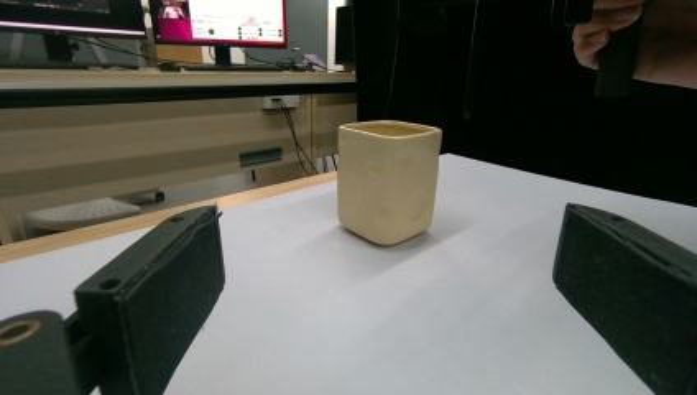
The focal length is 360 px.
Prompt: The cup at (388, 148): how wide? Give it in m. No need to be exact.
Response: 0.10 m.

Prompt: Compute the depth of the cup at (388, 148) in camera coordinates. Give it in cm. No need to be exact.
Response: 31 cm.

